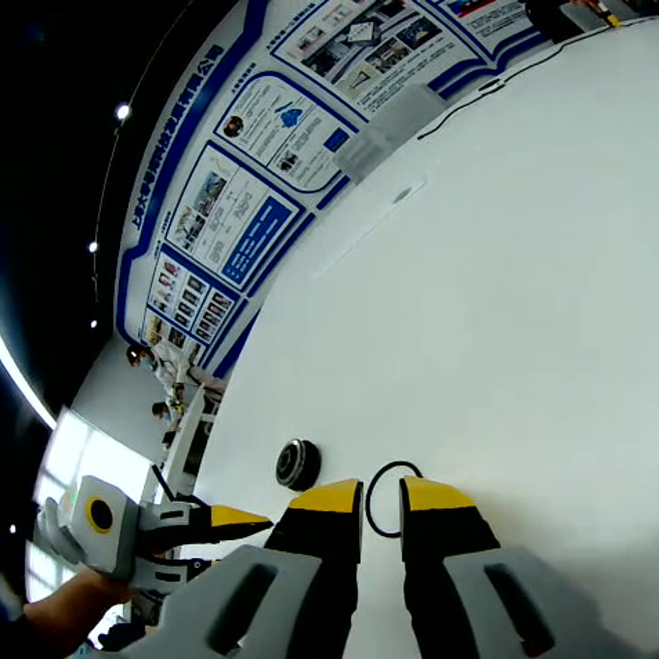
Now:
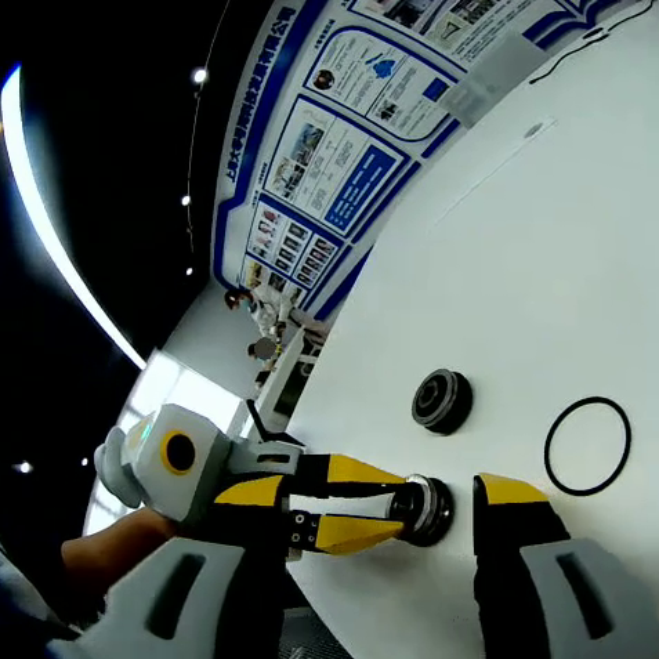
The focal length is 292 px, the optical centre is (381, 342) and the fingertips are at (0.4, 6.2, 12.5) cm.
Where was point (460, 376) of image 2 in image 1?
[309, 444]
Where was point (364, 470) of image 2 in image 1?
[237, 515]
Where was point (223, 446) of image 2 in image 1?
[133, 510]
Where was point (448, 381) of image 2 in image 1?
[298, 450]
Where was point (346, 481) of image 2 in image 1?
[223, 524]
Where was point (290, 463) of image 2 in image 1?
[184, 516]
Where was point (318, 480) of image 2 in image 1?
[206, 526]
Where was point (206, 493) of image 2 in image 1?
[127, 549]
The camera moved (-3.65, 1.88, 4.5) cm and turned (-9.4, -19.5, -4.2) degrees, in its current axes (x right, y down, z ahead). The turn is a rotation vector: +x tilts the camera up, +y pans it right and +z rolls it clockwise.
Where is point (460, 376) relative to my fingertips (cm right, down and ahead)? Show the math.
In image 1: (309, 444)
Lens distortion: too large to triangulate
Estimated depth ≈ 18.7 cm
Right of the camera ≈ 5.2 cm
Down from the camera ≈ 2.3 cm
Offset = (right, down, depth) − fingertips = (5.2, 2.3, 18.7) − (0.4, 6.2, 12.5) = (4.8, -3.9, 6.2) cm
If I closed now, would that point be between the fingertips? no
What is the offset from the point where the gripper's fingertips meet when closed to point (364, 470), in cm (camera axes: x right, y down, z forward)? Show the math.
In image 1: (237, 515)
Lens distortion: too large to triangulate
Estimated depth ≈ 16.1 cm
Right of the camera ≈ -1.0 cm
Down from the camera ≈ 7.6 cm
Offset = (right, down, depth) − fingertips = (-1.0, 7.6, 16.1) − (0.4, 6.2, 12.5) = (-1.4, 1.4, 3.6) cm
If I closed now, would that point be between the fingertips? no
